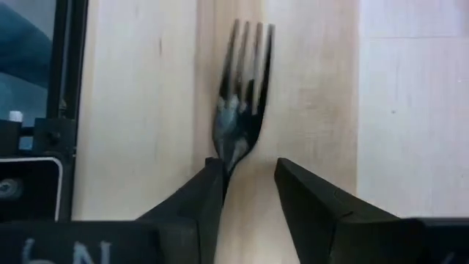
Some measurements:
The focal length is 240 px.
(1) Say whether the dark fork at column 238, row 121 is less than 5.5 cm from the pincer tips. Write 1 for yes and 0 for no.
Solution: 1
